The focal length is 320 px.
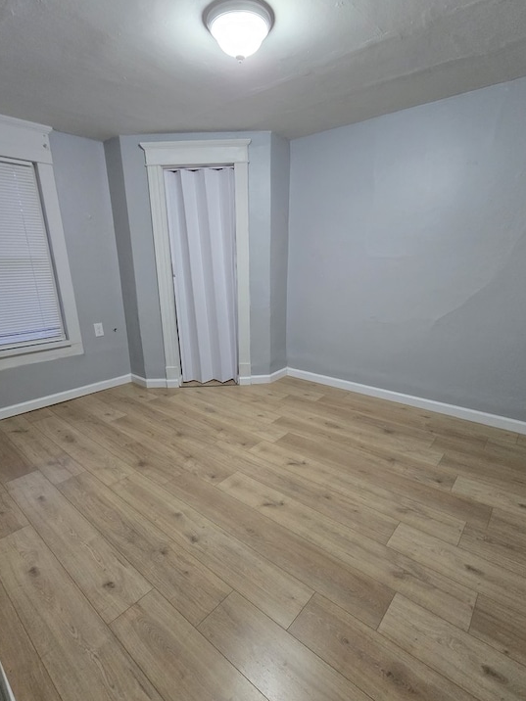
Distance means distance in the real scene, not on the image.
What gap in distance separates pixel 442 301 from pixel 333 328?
0.96m

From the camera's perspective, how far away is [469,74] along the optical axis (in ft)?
6.60

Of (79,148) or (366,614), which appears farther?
(79,148)

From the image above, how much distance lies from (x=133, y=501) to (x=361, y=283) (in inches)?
95.3

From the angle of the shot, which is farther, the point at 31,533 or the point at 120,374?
the point at 120,374

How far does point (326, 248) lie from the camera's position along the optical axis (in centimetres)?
304

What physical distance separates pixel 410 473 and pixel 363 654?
1.09 m

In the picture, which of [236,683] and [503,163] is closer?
[236,683]

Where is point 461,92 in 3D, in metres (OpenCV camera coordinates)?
(1.31, -1.68, 2.23)

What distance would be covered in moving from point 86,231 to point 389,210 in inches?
103

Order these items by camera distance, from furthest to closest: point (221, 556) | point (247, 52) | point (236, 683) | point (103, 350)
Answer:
point (103, 350)
point (247, 52)
point (221, 556)
point (236, 683)

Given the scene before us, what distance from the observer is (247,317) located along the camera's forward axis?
3.17 metres

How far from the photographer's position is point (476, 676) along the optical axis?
0.92m

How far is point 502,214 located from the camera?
7.21 ft

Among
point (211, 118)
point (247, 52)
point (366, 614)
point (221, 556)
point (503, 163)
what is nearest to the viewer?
point (366, 614)

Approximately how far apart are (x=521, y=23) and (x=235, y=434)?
2.65 meters

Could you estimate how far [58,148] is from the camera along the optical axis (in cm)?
281

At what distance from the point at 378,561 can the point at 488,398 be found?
1716 mm

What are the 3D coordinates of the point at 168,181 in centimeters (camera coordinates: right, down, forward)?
(-83, -148, 300)

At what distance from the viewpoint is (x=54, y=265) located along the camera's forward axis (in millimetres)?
2858

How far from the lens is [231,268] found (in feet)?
10.4

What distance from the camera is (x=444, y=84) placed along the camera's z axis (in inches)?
83.4

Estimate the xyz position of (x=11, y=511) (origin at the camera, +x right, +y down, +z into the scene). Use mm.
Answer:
(-1302, 841, 1635)
